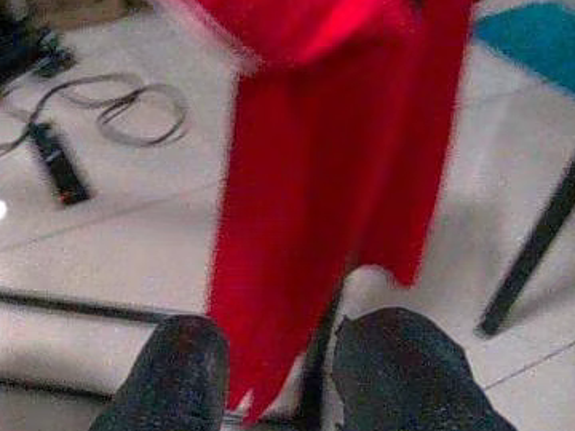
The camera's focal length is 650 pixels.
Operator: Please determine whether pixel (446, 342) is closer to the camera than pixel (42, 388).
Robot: yes
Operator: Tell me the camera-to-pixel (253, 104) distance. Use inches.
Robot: 16.2
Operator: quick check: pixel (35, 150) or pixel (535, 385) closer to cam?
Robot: pixel (535, 385)
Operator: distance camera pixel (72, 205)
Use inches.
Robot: 42.6
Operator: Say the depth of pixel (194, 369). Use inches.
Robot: 3.1
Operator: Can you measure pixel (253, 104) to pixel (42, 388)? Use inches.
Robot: 22.8
